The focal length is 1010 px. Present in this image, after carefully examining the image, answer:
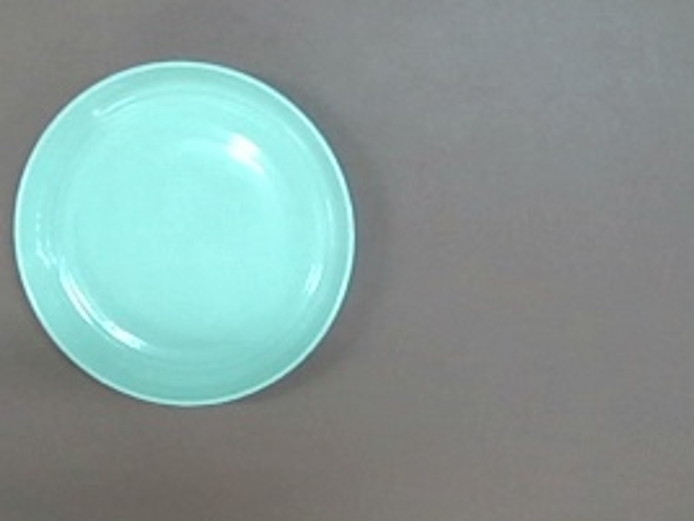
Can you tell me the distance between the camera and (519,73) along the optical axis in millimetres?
602

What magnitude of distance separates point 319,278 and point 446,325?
8.3 centimetres

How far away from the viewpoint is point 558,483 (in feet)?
2.038

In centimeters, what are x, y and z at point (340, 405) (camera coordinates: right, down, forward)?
(-0.4, 9.0, 61.8)

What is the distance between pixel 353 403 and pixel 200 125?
190mm

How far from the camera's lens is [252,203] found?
604 millimetres

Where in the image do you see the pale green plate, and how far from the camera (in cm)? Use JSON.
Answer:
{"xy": [187, 234], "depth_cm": 60.6}

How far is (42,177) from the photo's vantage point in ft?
1.924

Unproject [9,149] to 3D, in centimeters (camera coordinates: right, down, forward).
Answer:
(-20.3, -6.6, 60.7)

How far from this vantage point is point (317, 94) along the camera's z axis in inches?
23.79

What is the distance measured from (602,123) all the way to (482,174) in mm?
74

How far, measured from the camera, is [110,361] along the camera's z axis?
0.600 m

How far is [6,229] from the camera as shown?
2.003ft

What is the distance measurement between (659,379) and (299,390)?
221 millimetres

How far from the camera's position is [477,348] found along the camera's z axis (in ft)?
2.017
